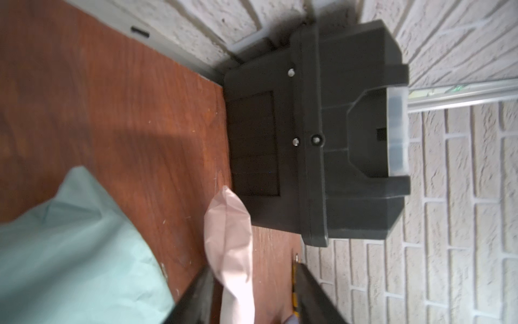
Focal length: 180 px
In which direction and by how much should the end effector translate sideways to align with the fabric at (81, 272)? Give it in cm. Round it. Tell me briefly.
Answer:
Approximately 8 cm to the left.
